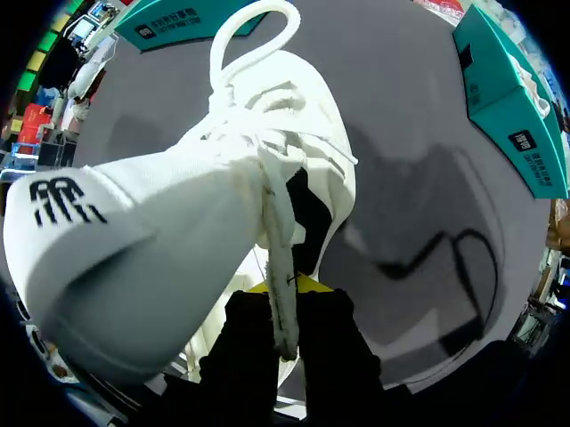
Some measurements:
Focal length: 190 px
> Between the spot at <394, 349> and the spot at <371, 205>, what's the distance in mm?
244 millimeters.
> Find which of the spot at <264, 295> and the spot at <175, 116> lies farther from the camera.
The spot at <175, 116>.
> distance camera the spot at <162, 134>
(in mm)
246 millimeters.
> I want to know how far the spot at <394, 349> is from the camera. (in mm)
202 millimeters.
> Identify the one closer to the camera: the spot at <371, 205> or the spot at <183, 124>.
The spot at <371, 205>.
